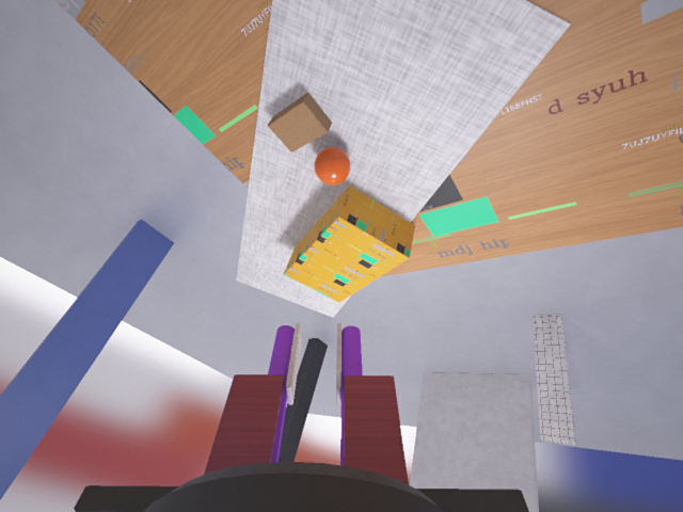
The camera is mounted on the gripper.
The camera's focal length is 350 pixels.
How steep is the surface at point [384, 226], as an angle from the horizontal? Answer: 90 deg.
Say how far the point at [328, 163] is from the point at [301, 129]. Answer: 4.6 cm.
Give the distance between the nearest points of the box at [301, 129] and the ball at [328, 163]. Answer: 1.5 cm.
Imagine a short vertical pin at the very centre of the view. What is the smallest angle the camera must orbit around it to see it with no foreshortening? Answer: 34 deg.
